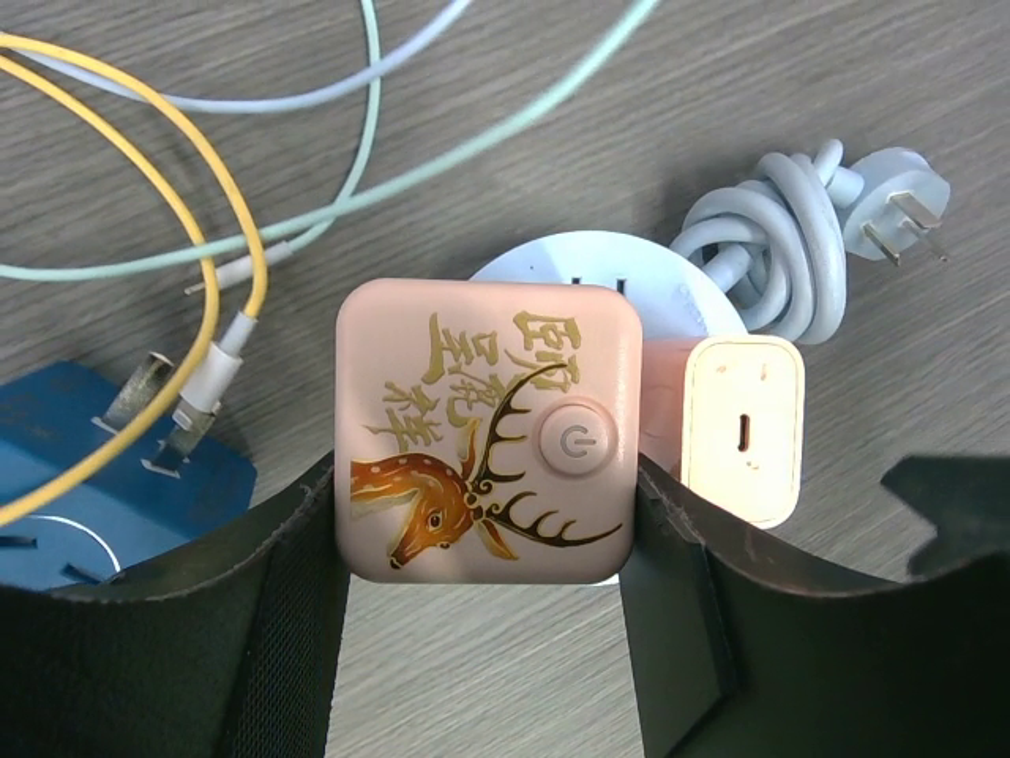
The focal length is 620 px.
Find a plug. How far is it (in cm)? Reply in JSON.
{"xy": [903, 198], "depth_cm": 20.3}
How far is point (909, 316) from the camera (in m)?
0.25
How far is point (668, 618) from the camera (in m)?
0.10
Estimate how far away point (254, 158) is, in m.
0.17
